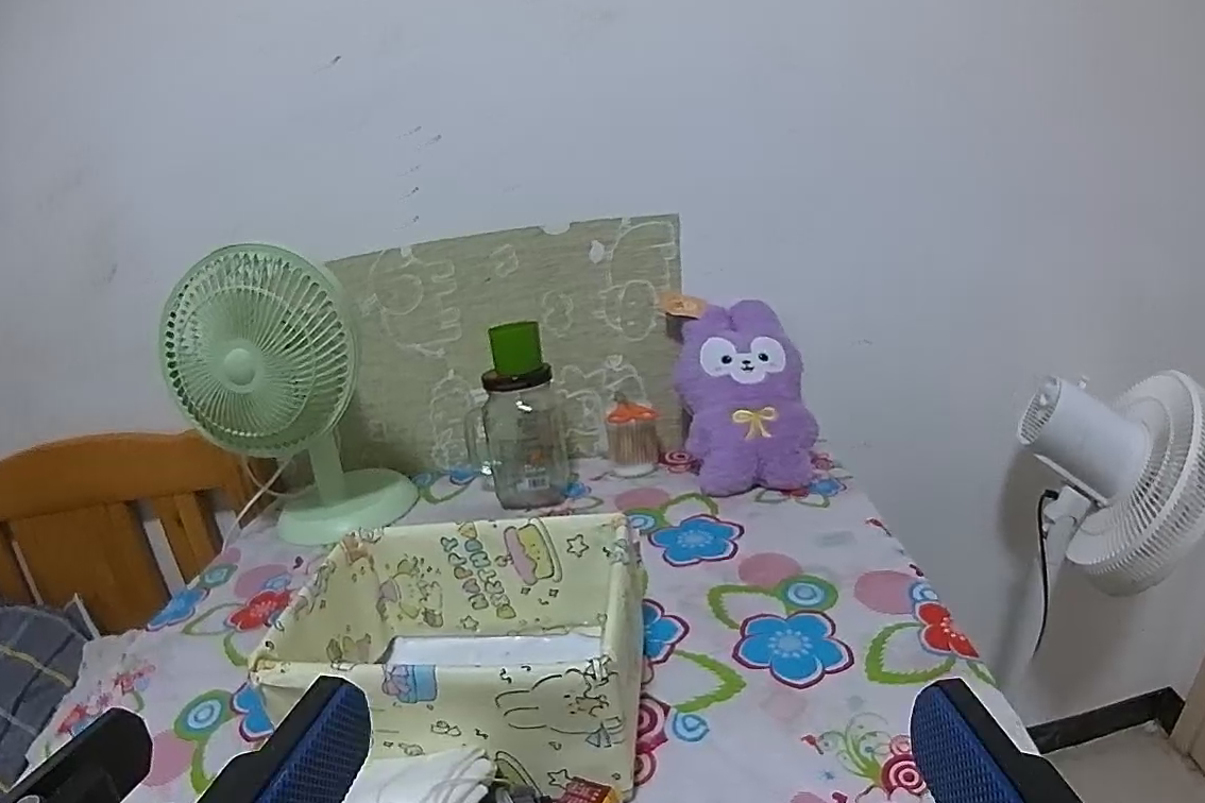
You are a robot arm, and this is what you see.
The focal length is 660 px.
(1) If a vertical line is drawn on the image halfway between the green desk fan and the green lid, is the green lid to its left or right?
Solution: right
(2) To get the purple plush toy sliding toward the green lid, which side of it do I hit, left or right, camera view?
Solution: right
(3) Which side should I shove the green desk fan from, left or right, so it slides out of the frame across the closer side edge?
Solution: right
